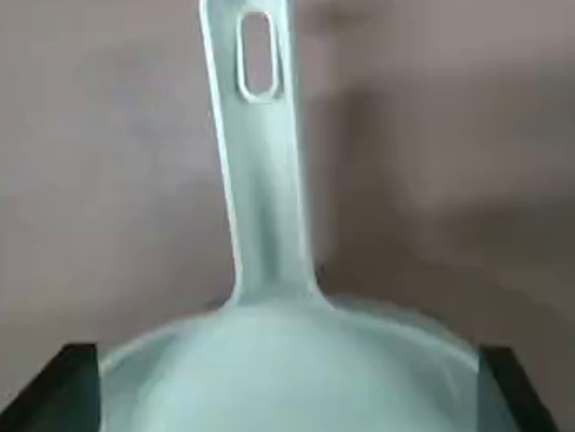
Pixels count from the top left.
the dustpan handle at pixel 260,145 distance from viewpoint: 245 mm
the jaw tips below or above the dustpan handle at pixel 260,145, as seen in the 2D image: below
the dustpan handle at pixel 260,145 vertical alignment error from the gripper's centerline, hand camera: up: 40 mm
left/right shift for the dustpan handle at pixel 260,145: left: 19 mm
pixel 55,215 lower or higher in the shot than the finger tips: higher
